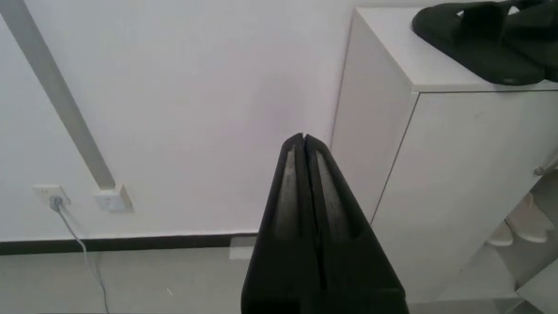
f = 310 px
What is the true 3D distance from the spot at [5, 228] to the spot at [91, 276]?
Roughly 23.8 centimeters.

Under 50 centimeters from the camera, the spot at [519, 262]? Yes or no?
No.

Range to the spot at [458, 236]?
Roughly 51.1 centimeters.

Would you say the spot at [91, 276] is behind the spot at [178, 92], depth-wise, from the camera's view? Yes or no?
Yes.

closest to cam between the spot at [269, 79] and the spot at [66, 181]?
The spot at [269, 79].

How far back from the lens is the spot at [5, 228]?
Roughly 76.1 centimeters.

